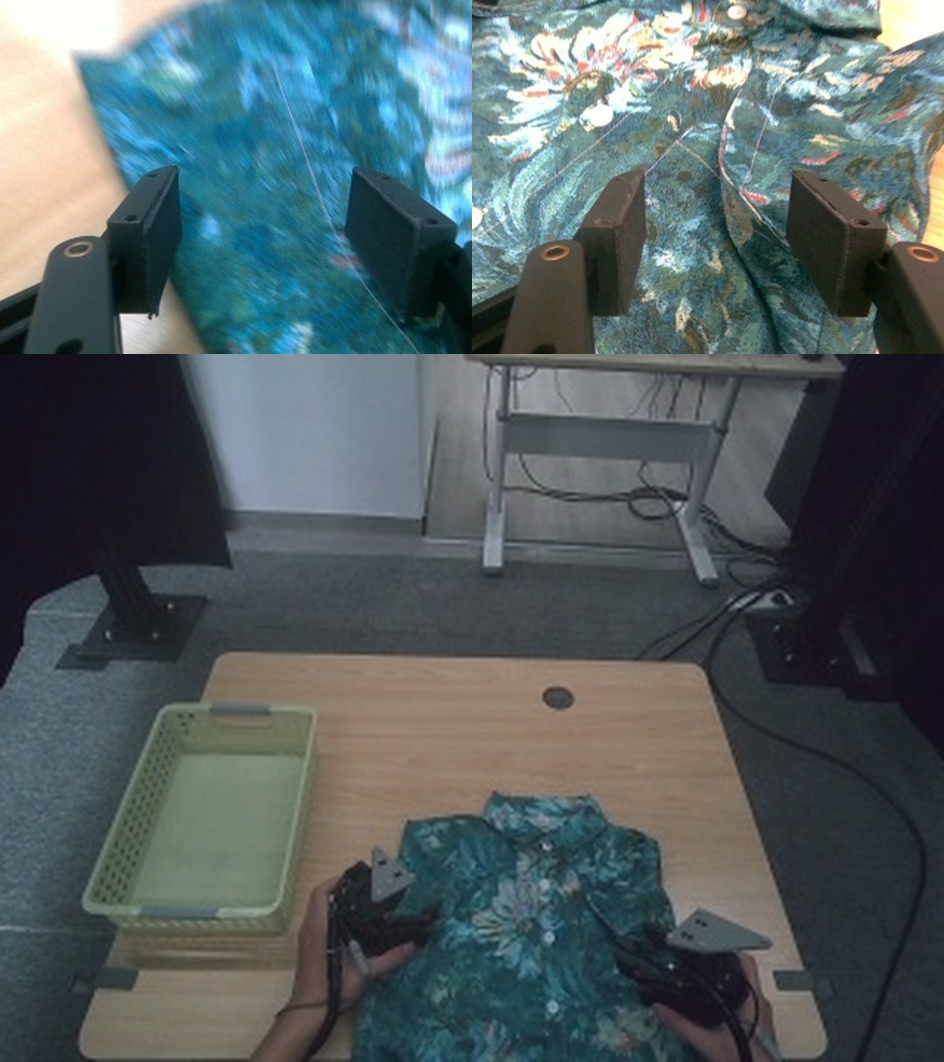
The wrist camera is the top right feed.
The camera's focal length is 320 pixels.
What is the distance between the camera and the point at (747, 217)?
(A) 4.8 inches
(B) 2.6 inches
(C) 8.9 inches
A
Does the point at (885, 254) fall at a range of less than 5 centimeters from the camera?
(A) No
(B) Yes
A
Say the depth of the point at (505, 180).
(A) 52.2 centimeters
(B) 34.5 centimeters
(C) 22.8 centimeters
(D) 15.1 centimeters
D
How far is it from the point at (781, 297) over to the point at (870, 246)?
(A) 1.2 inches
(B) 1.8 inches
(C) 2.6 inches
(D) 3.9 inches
B
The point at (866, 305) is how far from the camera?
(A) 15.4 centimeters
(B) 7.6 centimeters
B
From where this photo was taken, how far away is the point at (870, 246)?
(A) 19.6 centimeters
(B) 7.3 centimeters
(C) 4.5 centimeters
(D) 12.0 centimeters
B
